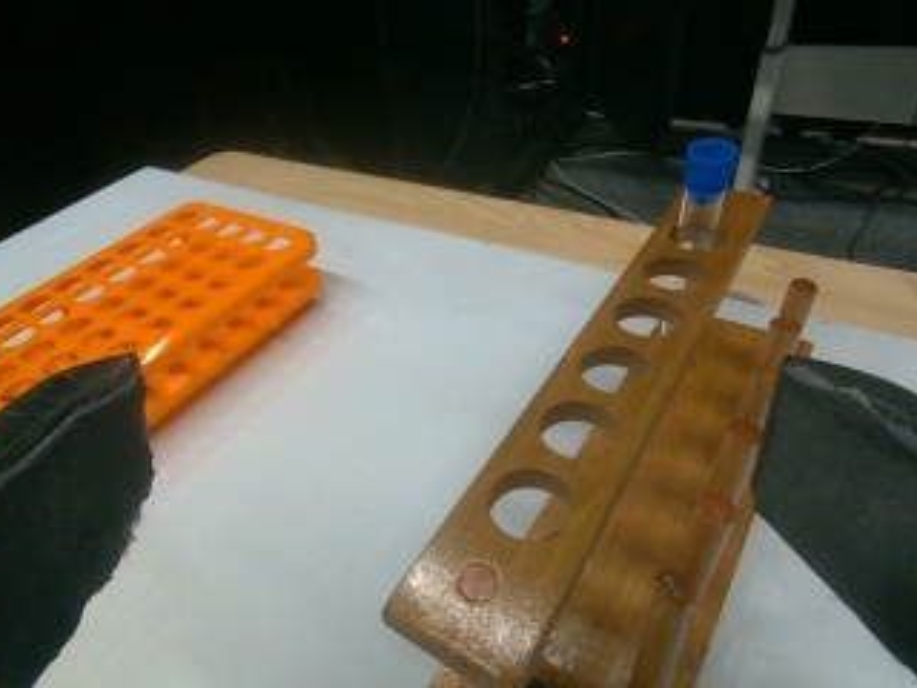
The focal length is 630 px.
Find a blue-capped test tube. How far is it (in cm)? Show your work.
Location: (714, 150)
Opposite edges: (697, 248), (715, 138)
Size in pixels = sqrt((715 - 697)^2 + (248 - 138)^2) = 111 px
Physical size ≈ 4.2 cm
Distance from the camera = focal length * physical size / size in pixels = 630 * 4.2 / 111 = 23.8 cm
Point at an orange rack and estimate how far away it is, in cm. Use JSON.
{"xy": [181, 293], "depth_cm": 34.5}
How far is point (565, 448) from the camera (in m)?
0.28
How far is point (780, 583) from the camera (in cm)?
22.0
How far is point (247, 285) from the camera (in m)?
0.34
